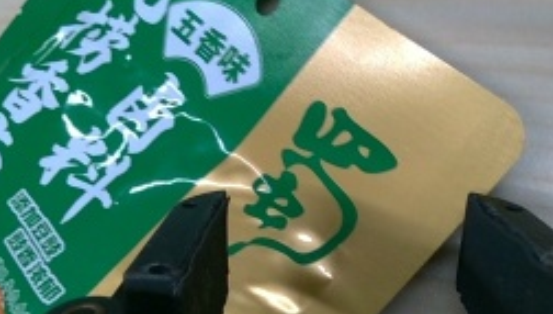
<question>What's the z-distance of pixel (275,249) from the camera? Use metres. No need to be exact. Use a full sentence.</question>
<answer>The camera sees pixel (275,249) at a depth of 0.12 metres.</answer>
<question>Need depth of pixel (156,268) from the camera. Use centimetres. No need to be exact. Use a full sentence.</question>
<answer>The camera is separated from pixel (156,268) by 7 centimetres.</answer>
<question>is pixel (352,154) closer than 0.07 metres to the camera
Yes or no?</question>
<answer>no</answer>
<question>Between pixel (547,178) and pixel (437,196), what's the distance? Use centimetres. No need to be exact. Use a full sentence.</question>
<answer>The straight-line distance between pixel (547,178) and pixel (437,196) is 3 centimetres.</answer>
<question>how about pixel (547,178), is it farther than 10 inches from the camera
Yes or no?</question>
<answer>no</answer>
